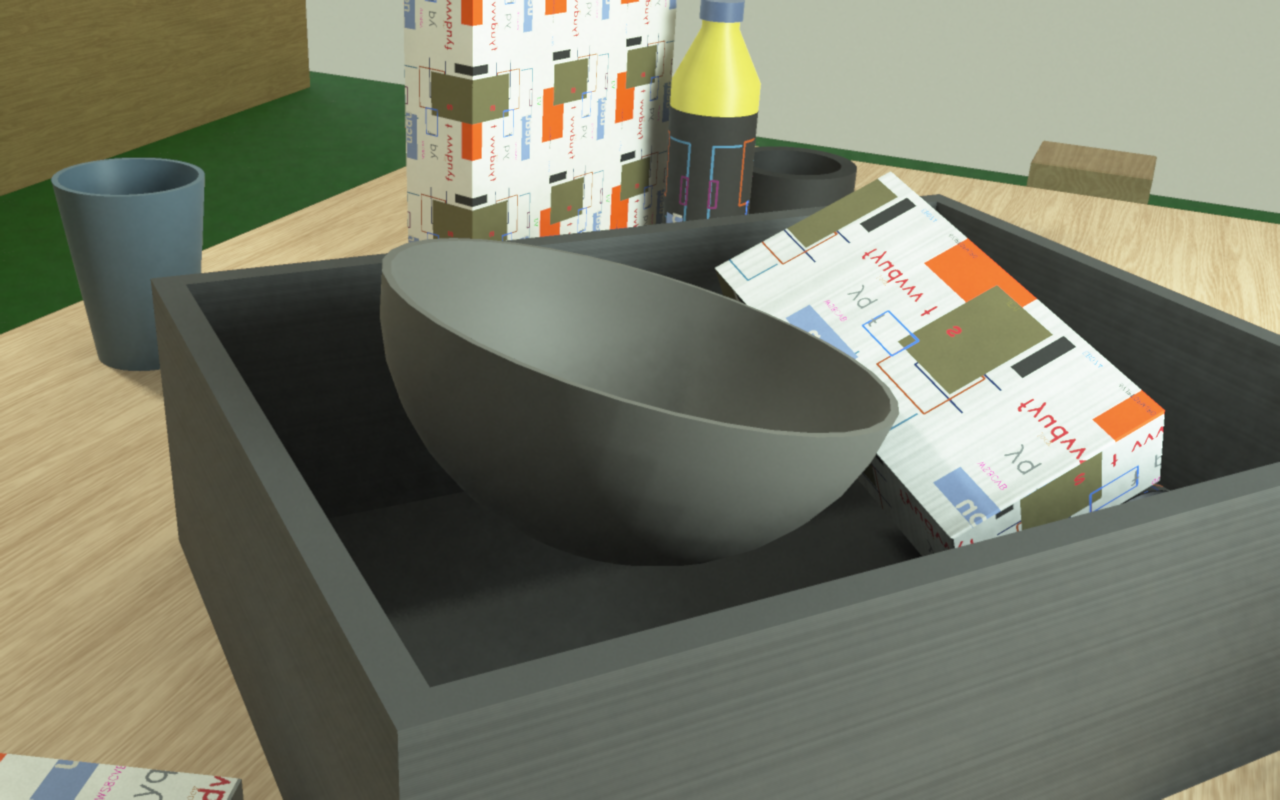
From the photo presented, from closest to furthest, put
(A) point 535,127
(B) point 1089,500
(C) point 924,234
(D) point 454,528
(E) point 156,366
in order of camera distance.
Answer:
1. (B) point 1089,500
2. (C) point 924,234
3. (D) point 454,528
4. (E) point 156,366
5. (A) point 535,127

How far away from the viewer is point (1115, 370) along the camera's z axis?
47.4 centimetres

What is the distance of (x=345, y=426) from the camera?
568 millimetres

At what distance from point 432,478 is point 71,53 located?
13.330 ft

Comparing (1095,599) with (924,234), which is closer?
(1095,599)

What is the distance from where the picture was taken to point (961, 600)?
1.155 feet

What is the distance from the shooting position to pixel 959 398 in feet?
1.59

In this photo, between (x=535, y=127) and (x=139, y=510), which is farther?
(x=535, y=127)

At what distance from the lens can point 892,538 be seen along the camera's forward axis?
0.59 metres

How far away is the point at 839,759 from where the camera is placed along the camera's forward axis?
0.35m

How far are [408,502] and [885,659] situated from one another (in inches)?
12.05

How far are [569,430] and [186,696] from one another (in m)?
0.20

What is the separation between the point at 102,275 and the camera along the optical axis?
2.265 ft

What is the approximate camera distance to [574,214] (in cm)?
89.1

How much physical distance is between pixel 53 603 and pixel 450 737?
0.987 feet

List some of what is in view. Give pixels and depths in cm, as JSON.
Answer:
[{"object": "bottle", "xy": [712, 121], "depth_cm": 89.0}, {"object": "box", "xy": [956, 371], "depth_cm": 49.2}]

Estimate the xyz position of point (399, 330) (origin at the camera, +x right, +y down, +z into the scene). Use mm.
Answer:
(-74, -21, 401)

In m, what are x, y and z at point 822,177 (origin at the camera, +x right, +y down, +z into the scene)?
(0.138, -0.169, 0.990)
